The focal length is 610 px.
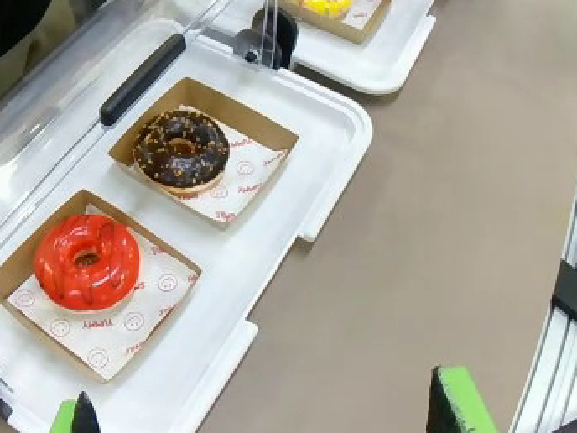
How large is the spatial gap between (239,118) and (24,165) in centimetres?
29.5

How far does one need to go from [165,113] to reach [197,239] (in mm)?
141

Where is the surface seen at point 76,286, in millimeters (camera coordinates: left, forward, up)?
(174, 477, -58)

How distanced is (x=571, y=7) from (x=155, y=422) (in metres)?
0.865

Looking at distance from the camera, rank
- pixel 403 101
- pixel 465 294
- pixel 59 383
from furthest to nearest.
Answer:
pixel 403 101 > pixel 465 294 > pixel 59 383

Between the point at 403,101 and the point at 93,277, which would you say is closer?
the point at 93,277

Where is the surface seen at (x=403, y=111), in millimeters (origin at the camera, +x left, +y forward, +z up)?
(-134, 688, 120)

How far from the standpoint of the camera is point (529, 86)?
2.465ft

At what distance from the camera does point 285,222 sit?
1.890 ft

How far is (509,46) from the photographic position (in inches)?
31.11

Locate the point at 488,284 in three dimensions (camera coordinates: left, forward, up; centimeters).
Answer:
(-20.2, 58.8, -6.7)

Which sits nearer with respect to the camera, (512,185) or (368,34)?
(512,185)

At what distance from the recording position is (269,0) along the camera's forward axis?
0.585 m

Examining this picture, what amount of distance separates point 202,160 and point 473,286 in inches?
11.55

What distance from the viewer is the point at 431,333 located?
0.550 metres

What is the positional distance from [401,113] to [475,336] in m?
0.270

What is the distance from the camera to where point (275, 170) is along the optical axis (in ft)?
1.936

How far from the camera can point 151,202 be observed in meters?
0.568

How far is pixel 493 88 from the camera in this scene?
0.737 metres

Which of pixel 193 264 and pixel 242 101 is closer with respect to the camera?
pixel 193 264

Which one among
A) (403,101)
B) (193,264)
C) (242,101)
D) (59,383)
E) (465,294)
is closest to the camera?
(59,383)

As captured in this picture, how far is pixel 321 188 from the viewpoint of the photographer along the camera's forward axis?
1.971 feet

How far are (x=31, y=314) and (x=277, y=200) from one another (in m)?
0.254
